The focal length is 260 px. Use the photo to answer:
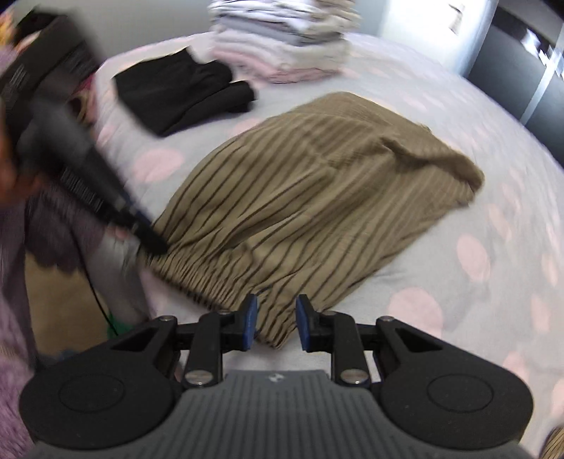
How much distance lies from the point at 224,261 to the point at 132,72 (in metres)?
0.478

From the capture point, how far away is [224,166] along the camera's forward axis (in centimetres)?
24.3

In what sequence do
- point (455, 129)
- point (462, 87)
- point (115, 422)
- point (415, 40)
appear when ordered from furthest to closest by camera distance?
point (415, 40)
point (462, 87)
point (455, 129)
point (115, 422)

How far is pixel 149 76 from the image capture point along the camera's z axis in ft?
1.285

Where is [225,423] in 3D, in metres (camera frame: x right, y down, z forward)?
(-0.010, 0.036, 0.042)

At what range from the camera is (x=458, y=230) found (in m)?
0.298

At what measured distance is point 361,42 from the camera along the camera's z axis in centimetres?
87.6

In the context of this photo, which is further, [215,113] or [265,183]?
[215,113]

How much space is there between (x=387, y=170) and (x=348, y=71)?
0.459 m

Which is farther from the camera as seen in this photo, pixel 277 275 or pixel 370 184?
pixel 370 184

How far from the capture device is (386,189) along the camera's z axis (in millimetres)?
283

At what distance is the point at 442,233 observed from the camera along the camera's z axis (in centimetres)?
29.0

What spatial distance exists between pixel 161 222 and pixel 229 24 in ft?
1.561

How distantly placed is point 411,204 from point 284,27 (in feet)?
1.247

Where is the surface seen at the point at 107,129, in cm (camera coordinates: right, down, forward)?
(-28.1, -17.9, 34.2)

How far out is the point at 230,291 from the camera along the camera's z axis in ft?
0.675

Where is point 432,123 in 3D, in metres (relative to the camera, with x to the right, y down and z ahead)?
(0.350, -0.259, 0.482)

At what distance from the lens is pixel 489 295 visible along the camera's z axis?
9.70 inches

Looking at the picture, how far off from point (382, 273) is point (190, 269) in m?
0.180

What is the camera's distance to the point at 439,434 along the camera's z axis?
0.033 m

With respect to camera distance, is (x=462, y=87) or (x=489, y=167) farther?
(x=462, y=87)

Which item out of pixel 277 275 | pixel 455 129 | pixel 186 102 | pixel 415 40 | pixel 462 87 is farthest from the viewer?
pixel 415 40

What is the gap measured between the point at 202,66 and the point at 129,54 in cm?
44.8
